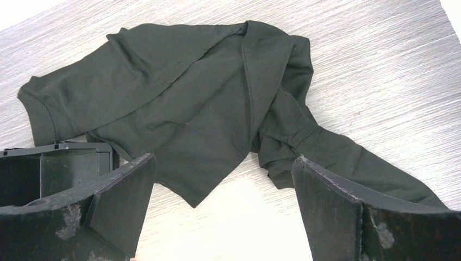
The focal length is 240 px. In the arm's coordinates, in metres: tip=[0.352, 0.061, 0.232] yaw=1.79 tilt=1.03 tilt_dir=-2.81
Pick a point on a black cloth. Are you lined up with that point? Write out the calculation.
Black cloth: pixel (186, 92)
Where the gripper would land if it went straight down: (252, 165)
Error right in the image ~ -0.087 m
Error up in the image ~ 0.104 m
Image right, in the arm's axes = (cos(yaw), sin(yaw)) = (cos(1.79), sin(1.79)) = (-0.217, 0.976)
Image up, in the arm's axes = (-sin(yaw), cos(yaw)) = (-0.976, -0.217)
Move = error right * image right + error up * image up = -0.087 * (-0.217, 0.976) + 0.104 * (-0.976, -0.217) = (-0.083, -0.107) m
New position = tip + move = (0.352, 0.061) + (-0.083, -0.107) = (0.269, -0.046) m
Length of the move = sqrt((-0.083)**2 + (-0.107)**2) = 0.135 m
Lined up (within 0.02 m)? 0.135 >= 0.02, so no
